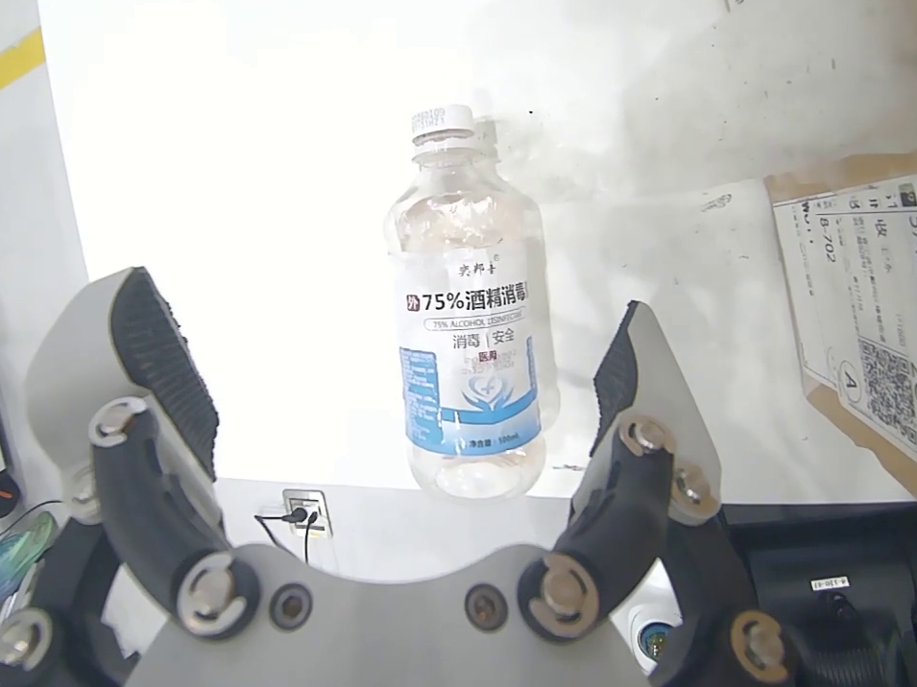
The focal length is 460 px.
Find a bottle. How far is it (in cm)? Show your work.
Position in the image: (464, 235)
Edge pixels: (451, 106), (490, 498)
Span in pixels = √((490 - 451)² + (498 - 106)²) = 394 px
Physical span ≈ 17.4 cm
Depth = focal length × physical span / span in pixels = 460 × 17.4 / 394 = 20.3 cm
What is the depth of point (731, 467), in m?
0.216
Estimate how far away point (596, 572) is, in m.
0.064
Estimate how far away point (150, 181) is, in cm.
32.4
